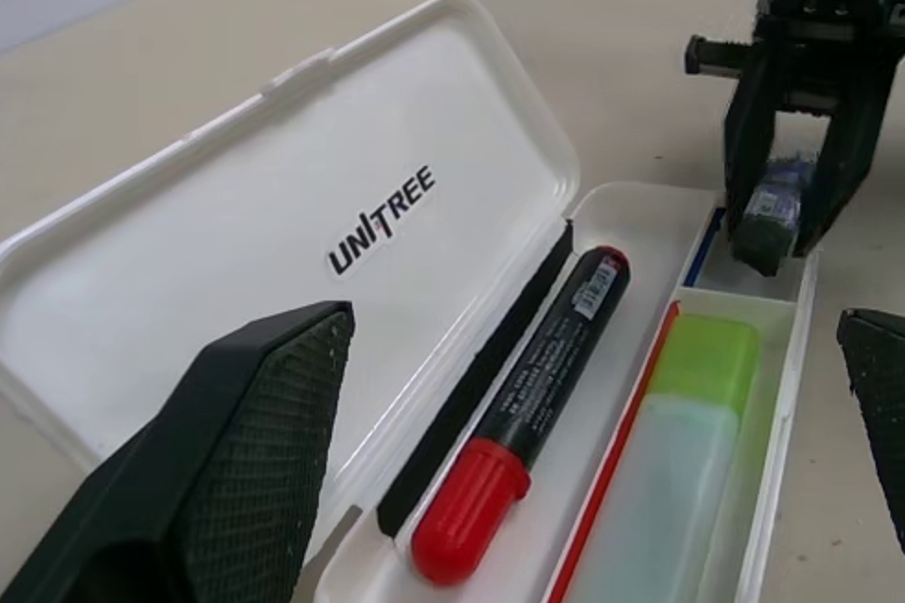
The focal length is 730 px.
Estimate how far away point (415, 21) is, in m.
0.223
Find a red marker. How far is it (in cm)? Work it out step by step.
Position in the image: (487, 478)
Endpoints: (494, 397), (549, 431)
Size in the image = sqrt((549 - 494)**2 + (431 - 397)**2) = 65 px
Actual size ~ 1.8 cm
Depth = focal length * actual size / size in the image = 730 * 1.8 / 65 = 20.2 cm
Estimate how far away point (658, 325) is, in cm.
23.2
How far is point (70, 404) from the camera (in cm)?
14.0
